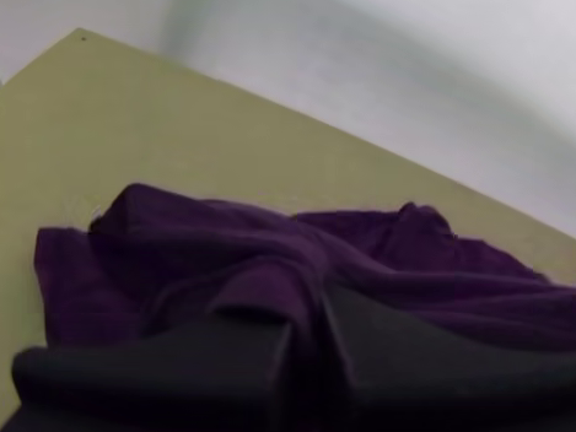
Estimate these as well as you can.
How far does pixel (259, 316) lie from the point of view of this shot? Roughly 3 inches from the viewpoint.
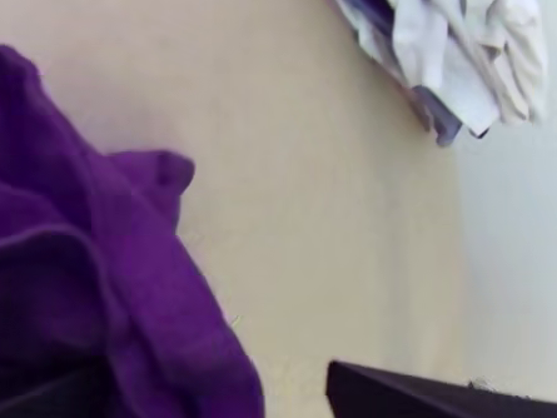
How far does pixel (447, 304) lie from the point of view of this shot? Roughly 22 inches from the viewpoint.
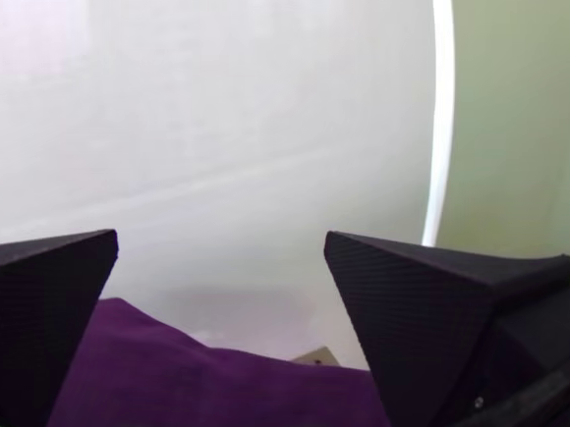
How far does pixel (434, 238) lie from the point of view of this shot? Roughly 22 inches from the viewpoint.
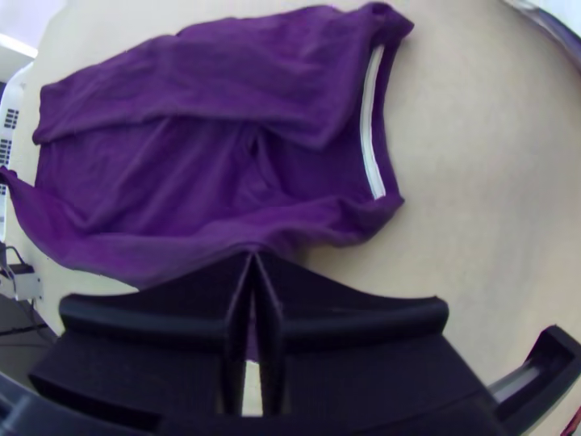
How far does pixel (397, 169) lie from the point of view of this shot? Roughly 8 inches from the viewpoint.
